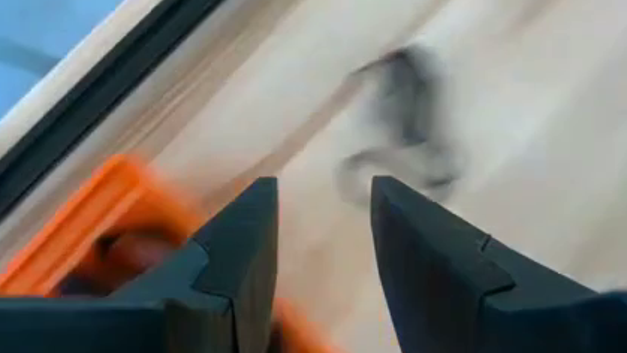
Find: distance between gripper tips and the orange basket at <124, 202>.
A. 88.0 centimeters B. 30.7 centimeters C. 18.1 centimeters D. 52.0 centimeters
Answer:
C
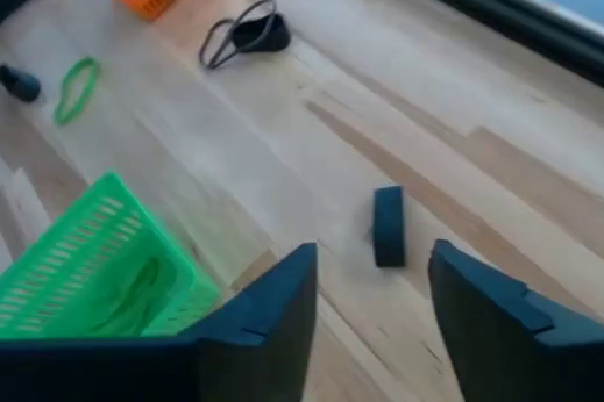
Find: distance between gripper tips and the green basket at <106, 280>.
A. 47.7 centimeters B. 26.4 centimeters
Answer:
B
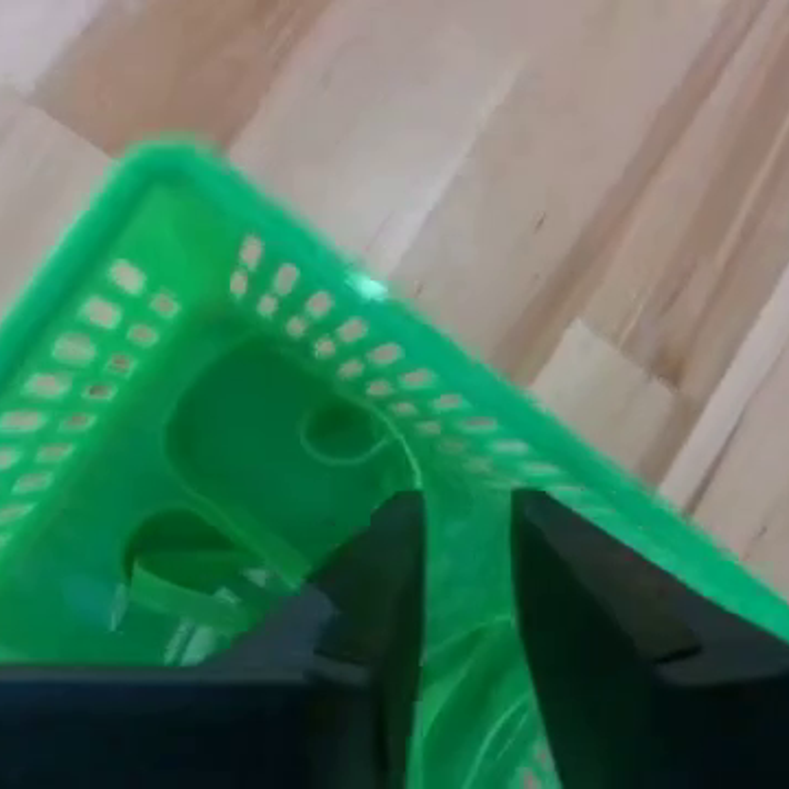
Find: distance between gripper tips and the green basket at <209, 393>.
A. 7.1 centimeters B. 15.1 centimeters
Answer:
A
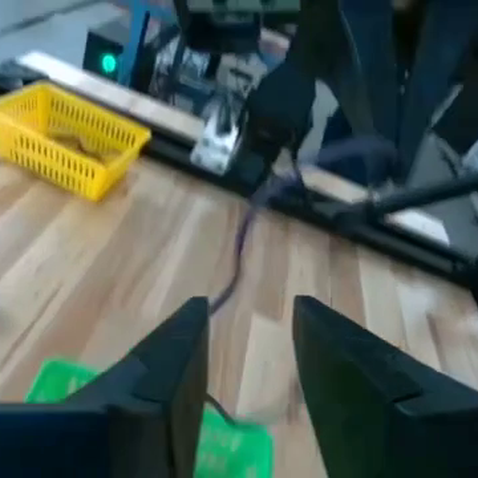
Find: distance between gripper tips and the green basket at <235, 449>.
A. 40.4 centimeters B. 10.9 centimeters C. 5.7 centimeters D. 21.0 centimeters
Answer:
D
